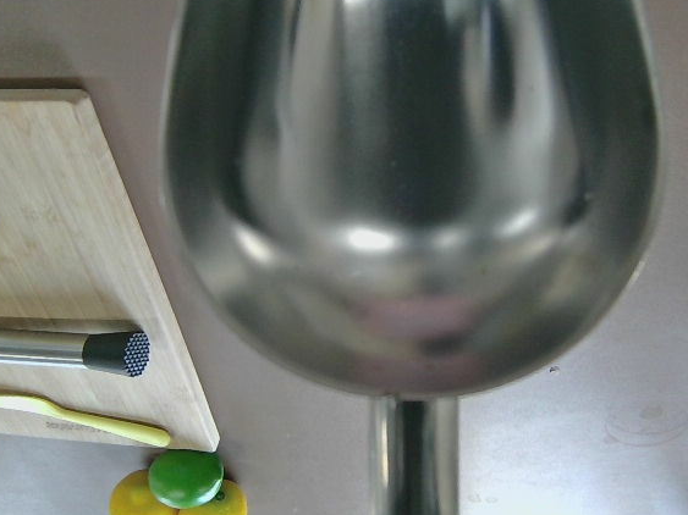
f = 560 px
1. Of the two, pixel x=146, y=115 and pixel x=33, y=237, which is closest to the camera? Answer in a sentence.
Pixel x=146, y=115 is nearer.
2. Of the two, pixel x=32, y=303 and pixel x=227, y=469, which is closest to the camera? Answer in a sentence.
Pixel x=32, y=303 is nearer.
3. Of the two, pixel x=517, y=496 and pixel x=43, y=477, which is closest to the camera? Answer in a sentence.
Pixel x=517, y=496 is nearer.
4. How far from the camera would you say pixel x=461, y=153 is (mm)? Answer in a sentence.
I'd estimate 122 millimeters.
